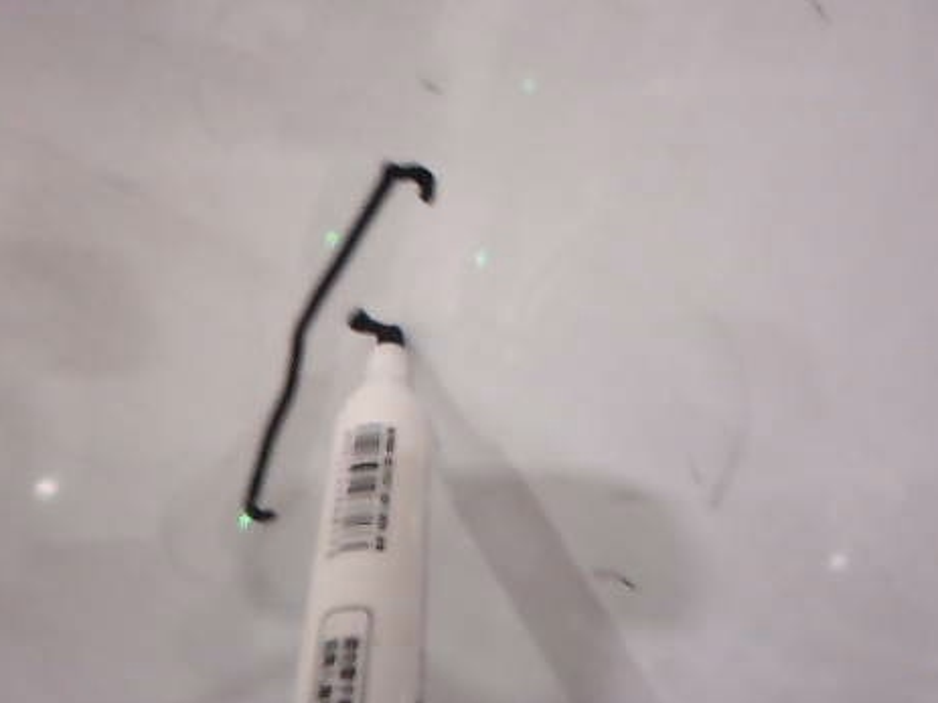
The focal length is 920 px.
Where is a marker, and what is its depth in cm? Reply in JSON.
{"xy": [361, 582], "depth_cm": 11.2}
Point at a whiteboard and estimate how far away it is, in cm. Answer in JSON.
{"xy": [821, 236], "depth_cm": 13.7}
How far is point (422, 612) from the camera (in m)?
0.116
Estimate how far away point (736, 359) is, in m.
0.145
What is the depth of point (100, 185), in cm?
17.4
